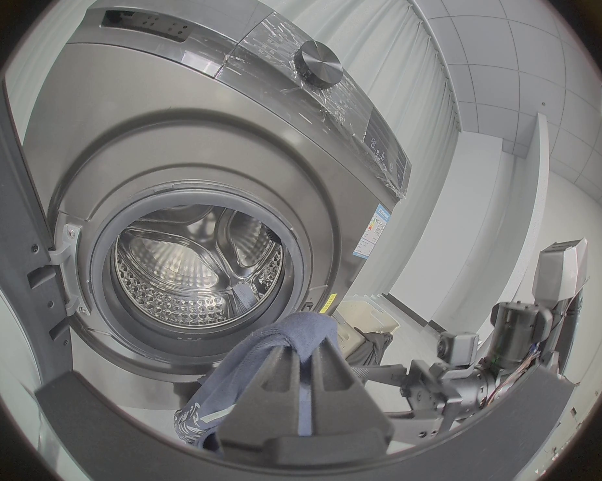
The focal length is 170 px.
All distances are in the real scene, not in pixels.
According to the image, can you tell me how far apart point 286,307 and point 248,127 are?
282 millimetres

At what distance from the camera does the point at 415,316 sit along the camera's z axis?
1862 mm

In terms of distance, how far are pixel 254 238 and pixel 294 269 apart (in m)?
0.331

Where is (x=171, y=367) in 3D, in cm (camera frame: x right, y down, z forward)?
(-23.3, 23.0, 21.2)

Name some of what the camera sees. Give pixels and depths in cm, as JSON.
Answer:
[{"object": "drum", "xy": [197, 269], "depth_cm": 46.6}, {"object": "blue cloth", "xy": [276, 343], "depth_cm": 6.7}]

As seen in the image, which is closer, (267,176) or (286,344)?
(286,344)

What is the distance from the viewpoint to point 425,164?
1.351 m

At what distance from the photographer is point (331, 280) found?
324mm

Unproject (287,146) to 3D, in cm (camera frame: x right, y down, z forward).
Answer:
(-1.5, -10.3, 16.9)

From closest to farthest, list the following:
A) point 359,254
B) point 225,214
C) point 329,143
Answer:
point 329,143 → point 359,254 → point 225,214

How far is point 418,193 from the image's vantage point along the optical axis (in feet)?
4.837

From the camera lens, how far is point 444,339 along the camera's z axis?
11.9 centimetres

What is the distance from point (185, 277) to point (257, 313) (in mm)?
275

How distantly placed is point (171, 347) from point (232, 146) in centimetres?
34.3

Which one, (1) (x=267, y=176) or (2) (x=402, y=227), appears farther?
(2) (x=402, y=227)

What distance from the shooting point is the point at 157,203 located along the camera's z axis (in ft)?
0.428

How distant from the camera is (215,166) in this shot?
0.152 meters

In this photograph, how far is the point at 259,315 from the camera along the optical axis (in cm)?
33.9
